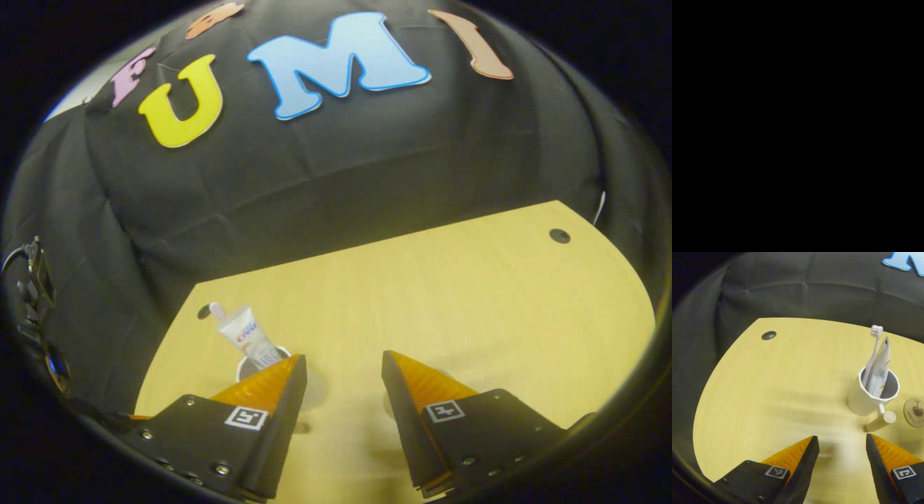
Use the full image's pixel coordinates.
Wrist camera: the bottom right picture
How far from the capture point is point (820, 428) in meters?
0.265

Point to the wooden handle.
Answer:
[880, 421]

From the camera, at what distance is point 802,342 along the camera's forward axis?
458 mm

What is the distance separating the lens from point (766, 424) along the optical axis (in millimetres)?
289

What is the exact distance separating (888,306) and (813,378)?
0.526 meters

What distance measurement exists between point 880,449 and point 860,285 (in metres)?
0.646

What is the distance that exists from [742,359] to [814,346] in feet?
0.881

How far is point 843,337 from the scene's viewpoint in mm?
463

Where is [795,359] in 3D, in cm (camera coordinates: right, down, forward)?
(-1.1, -6.8, 41.1)

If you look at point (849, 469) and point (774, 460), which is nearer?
point (774, 460)

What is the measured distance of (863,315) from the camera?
49.3cm

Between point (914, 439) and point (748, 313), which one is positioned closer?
point (914, 439)

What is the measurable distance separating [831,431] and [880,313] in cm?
60.9

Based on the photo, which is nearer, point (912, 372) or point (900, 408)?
point (900, 408)

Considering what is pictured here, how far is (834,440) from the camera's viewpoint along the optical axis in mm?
241

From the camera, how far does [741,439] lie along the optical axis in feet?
0.889

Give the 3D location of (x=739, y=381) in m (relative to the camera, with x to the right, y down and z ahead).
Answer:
(-0.189, 0.009, 0.379)

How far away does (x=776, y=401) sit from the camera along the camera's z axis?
32.7cm
